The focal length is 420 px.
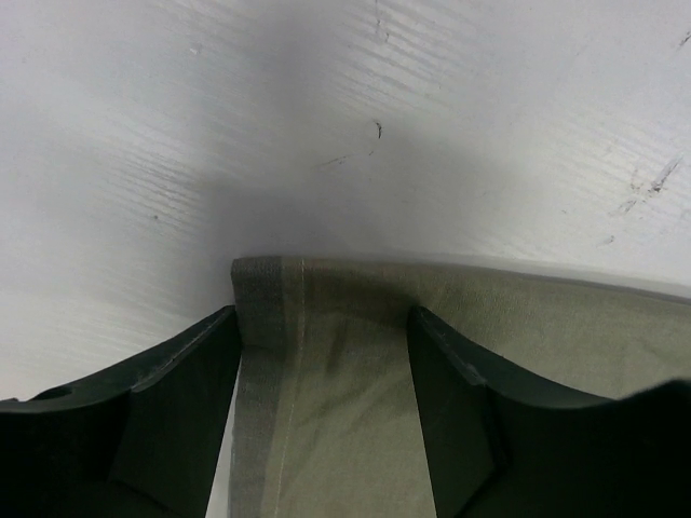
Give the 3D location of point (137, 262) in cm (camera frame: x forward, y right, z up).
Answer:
(13.3, -6.5, 0.1)

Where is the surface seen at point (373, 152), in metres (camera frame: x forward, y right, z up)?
(0.122, 0.009, 0.033)

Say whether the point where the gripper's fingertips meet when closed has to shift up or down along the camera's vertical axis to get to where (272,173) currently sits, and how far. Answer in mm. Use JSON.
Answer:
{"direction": "up", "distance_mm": 44}

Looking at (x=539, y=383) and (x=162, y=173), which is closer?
(x=539, y=383)

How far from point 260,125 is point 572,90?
0.09m

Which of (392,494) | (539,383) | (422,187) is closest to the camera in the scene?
(539,383)

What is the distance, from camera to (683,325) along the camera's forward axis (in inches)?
6.52

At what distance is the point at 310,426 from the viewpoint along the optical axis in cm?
16.2

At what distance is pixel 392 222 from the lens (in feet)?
0.44

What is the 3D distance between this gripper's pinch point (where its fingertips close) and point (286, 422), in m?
0.05

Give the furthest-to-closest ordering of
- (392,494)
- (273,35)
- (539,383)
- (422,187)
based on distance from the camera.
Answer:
(392,494), (422,187), (273,35), (539,383)

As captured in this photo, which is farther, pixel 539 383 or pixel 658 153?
pixel 658 153

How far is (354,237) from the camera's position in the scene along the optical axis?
13.5cm

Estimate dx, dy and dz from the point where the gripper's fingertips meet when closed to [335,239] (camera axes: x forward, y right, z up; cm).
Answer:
(-1.5, 0.4, 2.5)

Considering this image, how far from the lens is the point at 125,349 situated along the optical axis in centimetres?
15.0

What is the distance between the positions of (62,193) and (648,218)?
0.18 metres

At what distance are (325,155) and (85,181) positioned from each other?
6.9cm

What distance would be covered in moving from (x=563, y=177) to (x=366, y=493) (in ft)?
0.48

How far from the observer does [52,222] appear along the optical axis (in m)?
0.12

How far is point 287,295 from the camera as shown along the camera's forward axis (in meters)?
0.14

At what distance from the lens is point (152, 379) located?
0.08 metres

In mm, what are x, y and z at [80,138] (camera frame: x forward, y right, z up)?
(114, -71, 35)

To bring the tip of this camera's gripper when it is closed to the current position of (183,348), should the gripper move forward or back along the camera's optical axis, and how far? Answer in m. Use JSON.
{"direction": "back", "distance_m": 0.049}

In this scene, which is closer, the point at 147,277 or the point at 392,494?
the point at 147,277

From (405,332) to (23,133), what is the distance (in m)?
0.13

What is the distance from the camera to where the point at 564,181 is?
0.13 meters
